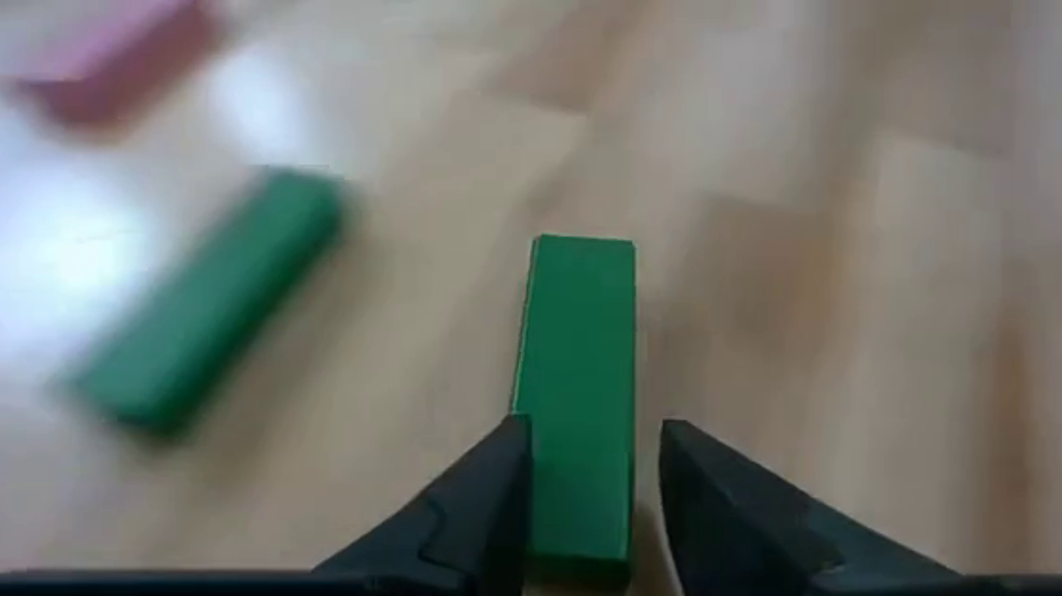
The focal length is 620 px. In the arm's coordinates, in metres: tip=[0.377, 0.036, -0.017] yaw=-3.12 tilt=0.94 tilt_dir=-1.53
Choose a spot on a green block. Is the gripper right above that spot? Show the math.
Green block: pixel (576, 385)
Going straight down, the gripper lands at: (602, 450)
Gap right in the image: about -0.005 m
Gap up in the image: about 0.007 m
Image right, in the arm's axes = (cos(yaw), sin(yaw)) = (cos(-3.12), sin(-3.12)) = (-1.000, -0.022)
Image up, in the arm's axes = (-sin(yaw), cos(yaw)) = (0.022, -1.000)
Move = gap right * image right + gap up * image up = -0.005 * (-1.000, -0.022) + 0.007 * (0.022, -1.000) = (0.005, -0.007) m
Goal = tip + move = (0.377, 0.036) + (0.005, -0.007) = (0.382, 0.029) m
Distance to move = sqrt(0.005^2 + (-0.007)^2) = 0.009 m
Lined up (within 0.02 m)? 0.009 < 0.02, so yes
